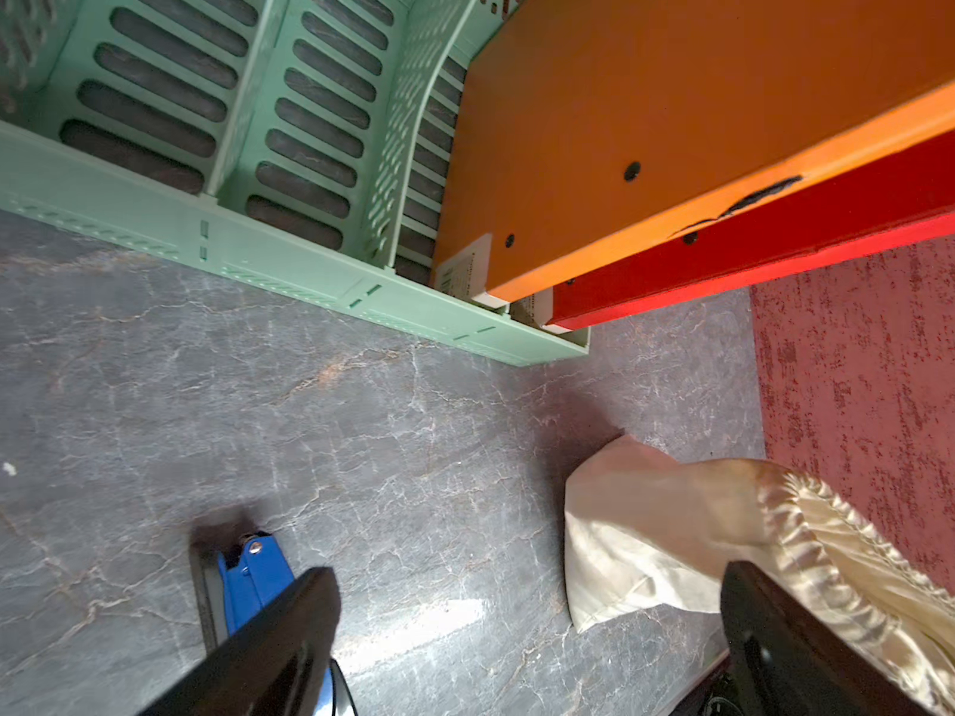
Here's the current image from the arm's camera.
[request] how much do we shift the wrist sideways to center the fingers on the cloth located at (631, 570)
Reply in plain English.
[reply] The lateral shift required before the jaws line up with the cloth is 3.1 inches to the right.
[request] What's the distance from my viewpoint to the cloth? Reply in plain English.
[reply] Along the camera's viewing axis, the cloth is 12.2 inches out.
